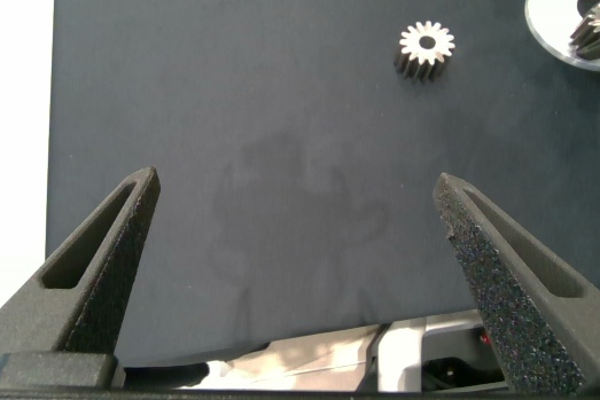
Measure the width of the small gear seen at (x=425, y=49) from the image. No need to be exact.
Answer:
around 2 in
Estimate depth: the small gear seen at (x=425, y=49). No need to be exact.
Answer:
around 14 in
